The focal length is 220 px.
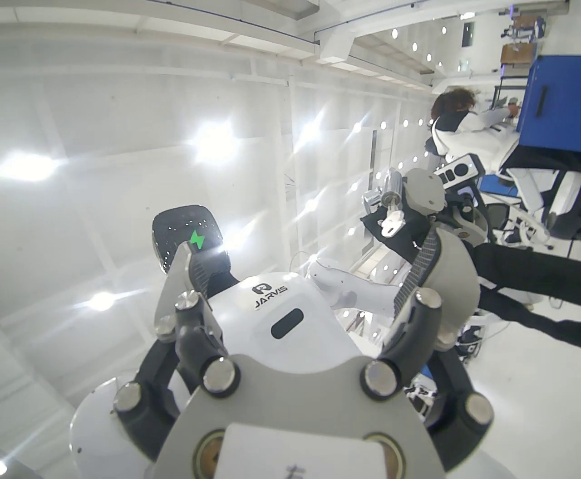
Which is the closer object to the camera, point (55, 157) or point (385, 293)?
point (385, 293)

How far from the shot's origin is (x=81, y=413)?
25.3 centimetres

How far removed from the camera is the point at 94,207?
3063mm

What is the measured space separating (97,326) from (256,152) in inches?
161.39

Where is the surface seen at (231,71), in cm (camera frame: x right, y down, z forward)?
(-95.6, -263.7, 369.9)

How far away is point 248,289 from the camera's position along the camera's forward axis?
0.401 m

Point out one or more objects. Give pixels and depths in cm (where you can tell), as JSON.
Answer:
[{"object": "lock", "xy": [391, 183], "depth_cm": 22.0}, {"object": "key", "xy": [391, 223]}]

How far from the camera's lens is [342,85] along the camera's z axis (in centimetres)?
509.4

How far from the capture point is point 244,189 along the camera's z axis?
4225 millimetres

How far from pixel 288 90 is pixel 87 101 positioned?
10.821 ft

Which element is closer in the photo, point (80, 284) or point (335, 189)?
point (80, 284)

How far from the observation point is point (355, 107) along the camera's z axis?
5421mm

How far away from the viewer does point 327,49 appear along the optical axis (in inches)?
157.03

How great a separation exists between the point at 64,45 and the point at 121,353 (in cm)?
472.7

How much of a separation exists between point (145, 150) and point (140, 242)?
1.451 metres

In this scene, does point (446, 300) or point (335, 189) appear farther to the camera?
point (335, 189)

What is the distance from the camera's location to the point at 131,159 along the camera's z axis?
3169mm

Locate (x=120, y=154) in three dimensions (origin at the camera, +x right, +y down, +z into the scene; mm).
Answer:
(-2400, -1012, 3074)
